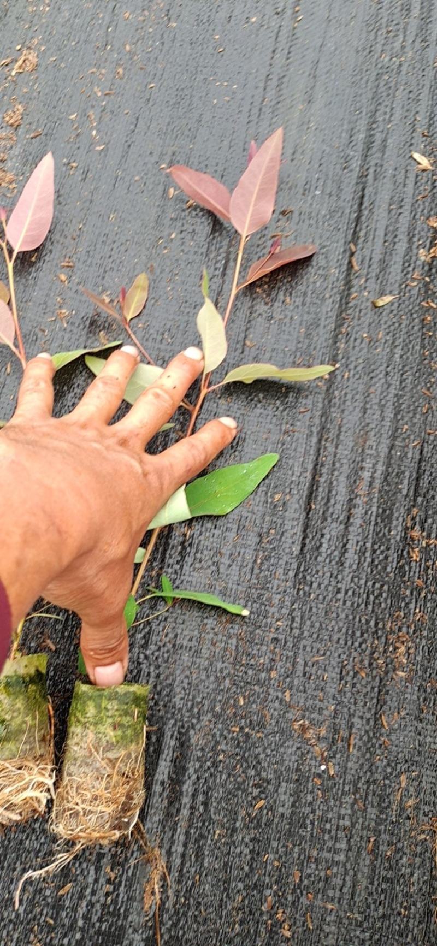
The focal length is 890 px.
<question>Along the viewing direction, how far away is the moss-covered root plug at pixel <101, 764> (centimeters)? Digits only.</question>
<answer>46.6</answer>
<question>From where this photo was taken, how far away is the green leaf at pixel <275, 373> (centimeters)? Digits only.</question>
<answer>50.6</answer>
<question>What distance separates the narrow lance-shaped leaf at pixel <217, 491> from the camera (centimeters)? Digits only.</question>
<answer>51.7</answer>
